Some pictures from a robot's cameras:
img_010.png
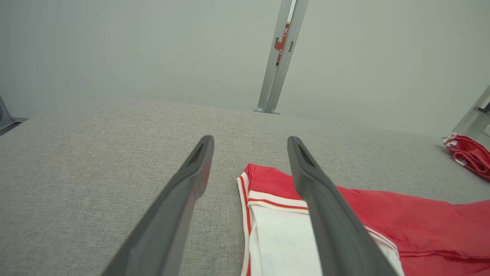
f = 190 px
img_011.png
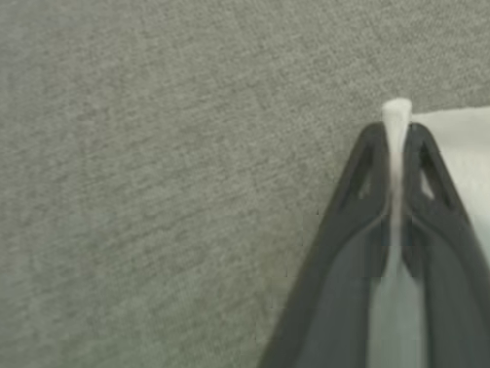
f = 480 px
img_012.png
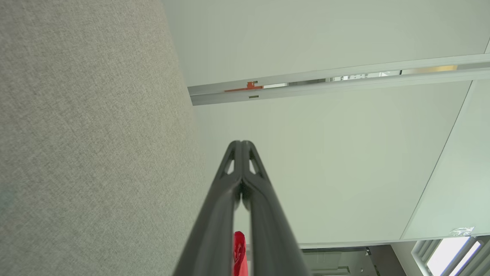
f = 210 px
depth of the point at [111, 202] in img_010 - 0.19 m
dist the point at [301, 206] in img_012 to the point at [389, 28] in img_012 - 0.81 m
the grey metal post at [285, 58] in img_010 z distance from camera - 0.66 m
